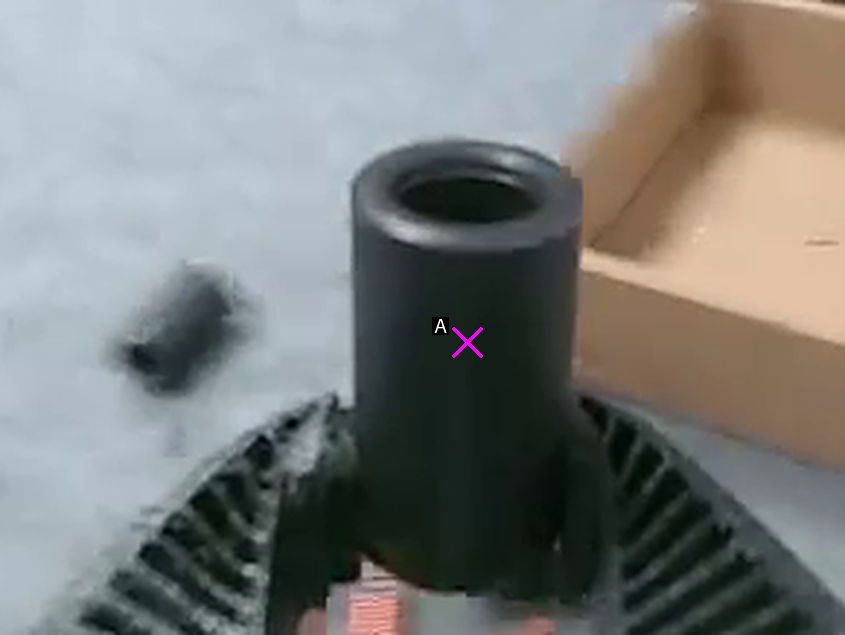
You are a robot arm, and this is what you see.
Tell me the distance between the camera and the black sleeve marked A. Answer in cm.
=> around 11.0 centimetres
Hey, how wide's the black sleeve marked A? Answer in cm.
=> around 1.9 centimetres
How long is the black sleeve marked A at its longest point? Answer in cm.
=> around 4.2 centimetres
